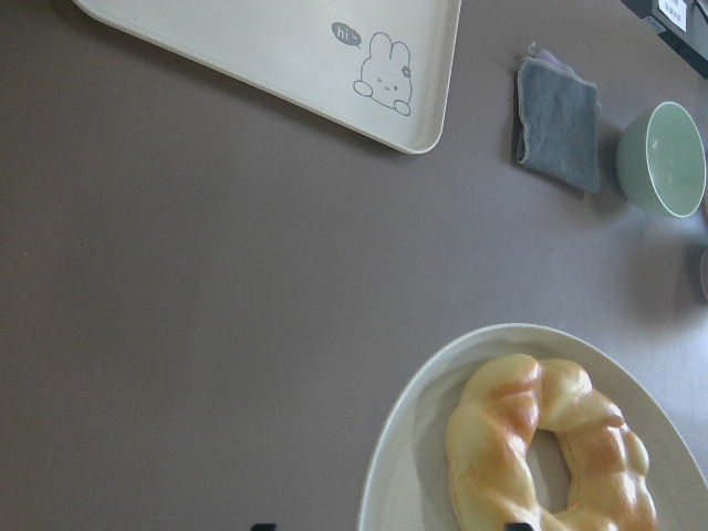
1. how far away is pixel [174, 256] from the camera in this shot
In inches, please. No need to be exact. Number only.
14
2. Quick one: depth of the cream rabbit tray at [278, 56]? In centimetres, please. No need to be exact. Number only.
39
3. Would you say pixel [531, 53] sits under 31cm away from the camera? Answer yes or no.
no
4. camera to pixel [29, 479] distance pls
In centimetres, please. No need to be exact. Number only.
29
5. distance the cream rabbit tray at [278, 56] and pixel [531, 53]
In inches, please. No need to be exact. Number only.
12
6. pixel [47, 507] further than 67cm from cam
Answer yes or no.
no
